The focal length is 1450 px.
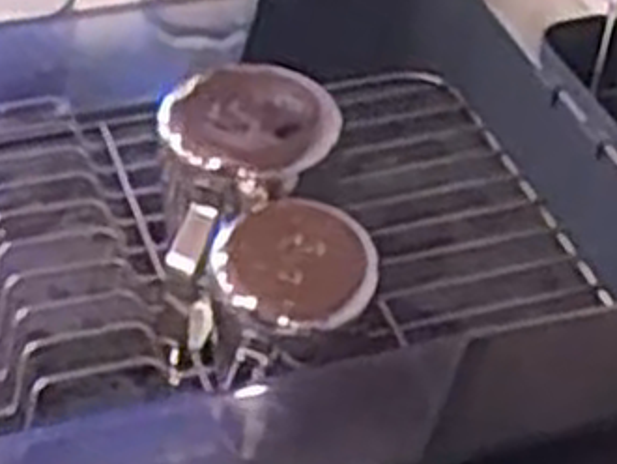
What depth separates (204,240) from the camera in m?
0.688

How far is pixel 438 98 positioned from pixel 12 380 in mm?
336

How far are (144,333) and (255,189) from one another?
0.298 feet

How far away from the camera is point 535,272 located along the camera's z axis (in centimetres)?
79.7

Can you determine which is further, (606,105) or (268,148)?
(606,105)

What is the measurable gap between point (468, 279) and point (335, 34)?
219 mm

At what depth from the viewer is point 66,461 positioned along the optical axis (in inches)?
26.64

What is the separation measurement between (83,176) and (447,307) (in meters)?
0.214

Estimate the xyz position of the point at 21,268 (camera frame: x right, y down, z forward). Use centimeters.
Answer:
(-15.1, 1.9, 76.1)

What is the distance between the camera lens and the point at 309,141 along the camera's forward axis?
2.287 feet

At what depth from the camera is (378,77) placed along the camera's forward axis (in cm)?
92.3

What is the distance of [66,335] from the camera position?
2.346 ft

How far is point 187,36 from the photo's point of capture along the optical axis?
871 millimetres

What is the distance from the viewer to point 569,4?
34.87 inches

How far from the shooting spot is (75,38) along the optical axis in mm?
871

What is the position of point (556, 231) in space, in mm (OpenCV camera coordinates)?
(138, -1, 814)

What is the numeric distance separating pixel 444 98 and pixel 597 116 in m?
0.150

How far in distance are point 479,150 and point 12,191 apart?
10.85 inches

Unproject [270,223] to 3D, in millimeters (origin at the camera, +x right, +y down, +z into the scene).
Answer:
(-17, -4, 654)
